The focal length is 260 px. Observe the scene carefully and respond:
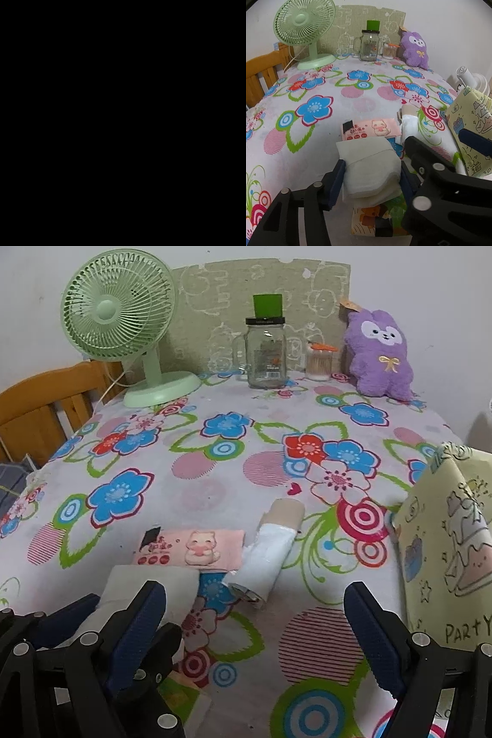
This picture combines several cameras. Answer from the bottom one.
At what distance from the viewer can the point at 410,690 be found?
4.4cm

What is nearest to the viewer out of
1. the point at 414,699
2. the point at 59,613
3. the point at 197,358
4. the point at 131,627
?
the point at 414,699

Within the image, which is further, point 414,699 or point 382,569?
point 382,569

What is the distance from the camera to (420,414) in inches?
15.39

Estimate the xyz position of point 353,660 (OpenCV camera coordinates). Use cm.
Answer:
(6.9, 10.6, 13.1)

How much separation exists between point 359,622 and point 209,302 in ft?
2.075

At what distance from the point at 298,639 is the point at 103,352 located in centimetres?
49.5

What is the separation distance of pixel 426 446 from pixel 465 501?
0.885 feet

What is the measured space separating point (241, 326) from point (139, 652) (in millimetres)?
617

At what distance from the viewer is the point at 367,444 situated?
31.0 centimetres

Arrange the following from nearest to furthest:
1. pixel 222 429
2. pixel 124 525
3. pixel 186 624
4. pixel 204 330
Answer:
1. pixel 186 624
2. pixel 124 525
3. pixel 222 429
4. pixel 204 330

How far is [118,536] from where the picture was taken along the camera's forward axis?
8.98 inches

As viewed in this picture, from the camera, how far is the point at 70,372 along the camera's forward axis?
55.1 centimetres

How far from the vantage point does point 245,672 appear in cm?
13.5

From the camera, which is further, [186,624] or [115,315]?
[115,315]

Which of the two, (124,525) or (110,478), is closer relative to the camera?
(124,525)

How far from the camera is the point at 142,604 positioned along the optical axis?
9.0 centimetres

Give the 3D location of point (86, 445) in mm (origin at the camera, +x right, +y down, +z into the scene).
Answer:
(-269, -83, 381)

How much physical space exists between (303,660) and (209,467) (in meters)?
0.217

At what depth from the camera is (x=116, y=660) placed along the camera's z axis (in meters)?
0.062

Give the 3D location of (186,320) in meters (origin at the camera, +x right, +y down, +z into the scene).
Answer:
(-0.139, -0.404, 0.508)

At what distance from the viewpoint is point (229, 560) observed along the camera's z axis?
0.191 meters

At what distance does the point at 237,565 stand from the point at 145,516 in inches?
4.42
